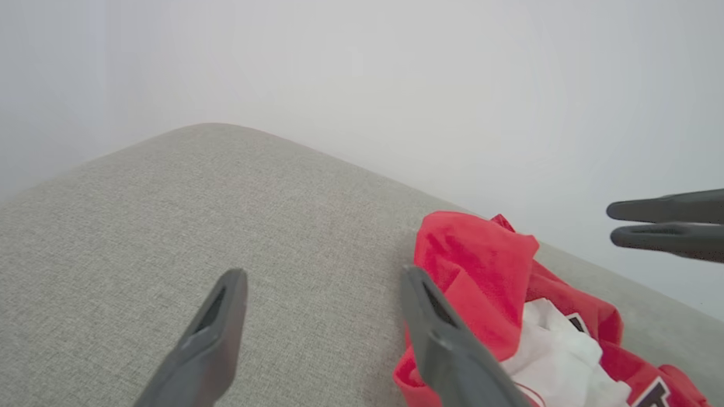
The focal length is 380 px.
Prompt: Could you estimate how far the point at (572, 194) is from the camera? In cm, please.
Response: 63.5

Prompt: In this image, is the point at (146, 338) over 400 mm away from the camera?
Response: no

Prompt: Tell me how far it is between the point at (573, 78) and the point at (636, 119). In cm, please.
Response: 11.0

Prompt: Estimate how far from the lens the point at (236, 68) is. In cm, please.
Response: 64.6

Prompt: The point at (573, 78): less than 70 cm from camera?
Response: yes

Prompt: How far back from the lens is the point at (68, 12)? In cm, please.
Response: 62.2

